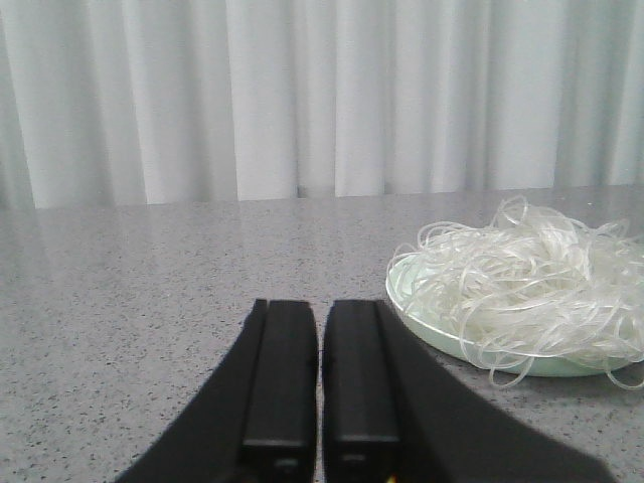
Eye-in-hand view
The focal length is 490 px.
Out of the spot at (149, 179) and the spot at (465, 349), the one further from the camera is the spot at (149, 179).
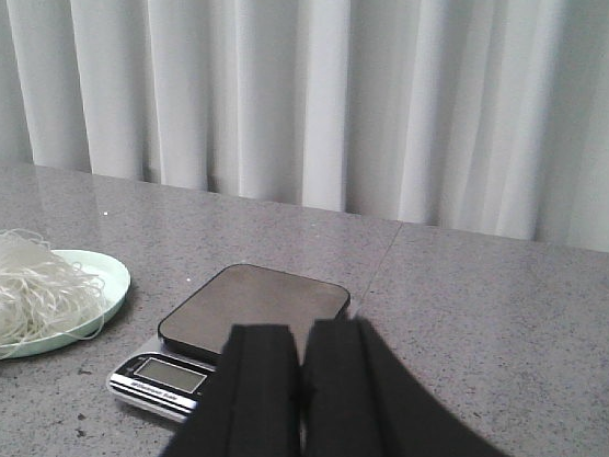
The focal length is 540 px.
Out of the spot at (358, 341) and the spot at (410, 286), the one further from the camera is the spot at (410, 286).
